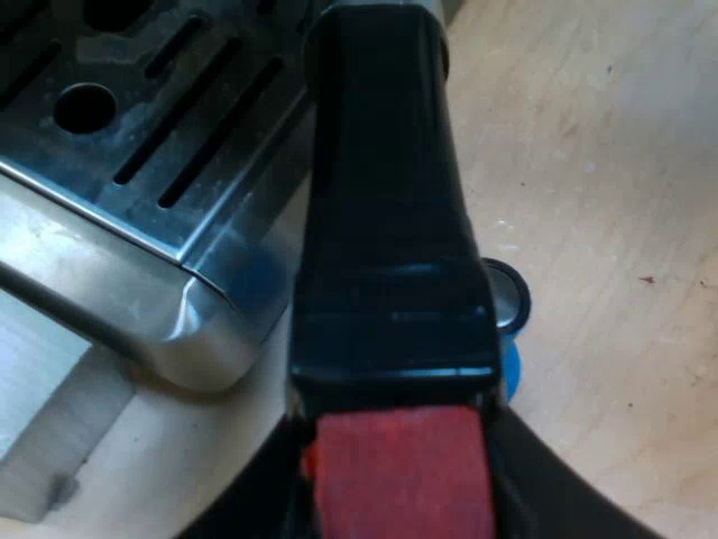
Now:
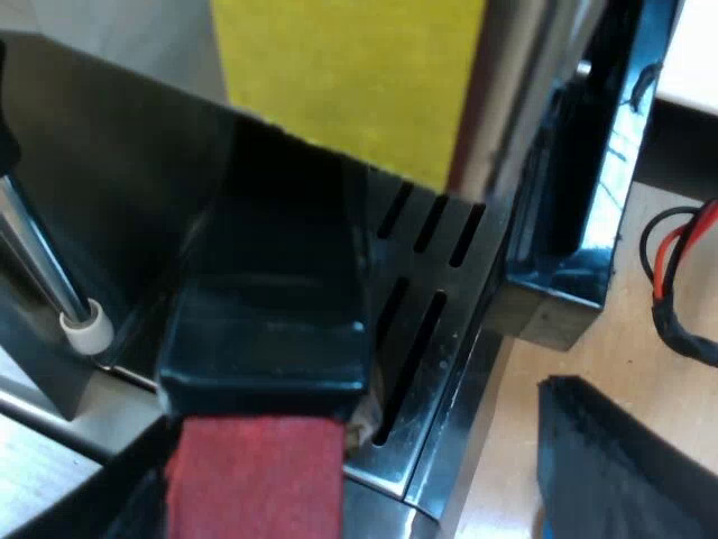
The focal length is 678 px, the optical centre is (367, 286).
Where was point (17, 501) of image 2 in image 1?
out of view
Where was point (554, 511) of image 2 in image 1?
on the gripper
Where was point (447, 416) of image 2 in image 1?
[253, 187]
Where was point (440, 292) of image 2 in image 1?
[276, 60]
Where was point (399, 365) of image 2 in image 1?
[209, 130]
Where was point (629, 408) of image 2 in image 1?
[507, 230]
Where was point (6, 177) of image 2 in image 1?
out of view
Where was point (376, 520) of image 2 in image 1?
[144, 282]
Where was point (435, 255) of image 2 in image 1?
[280, 20]
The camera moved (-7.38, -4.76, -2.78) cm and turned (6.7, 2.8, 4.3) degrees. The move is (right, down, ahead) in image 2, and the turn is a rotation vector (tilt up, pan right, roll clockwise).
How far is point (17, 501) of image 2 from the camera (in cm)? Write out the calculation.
In image 1: out of view, so can't triangulate
Depth ≈ 21.1 cm
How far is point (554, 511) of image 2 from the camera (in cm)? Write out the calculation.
In image 1: it moves with the camera, so can't triangulate
Depth ≈ 11.3 cm
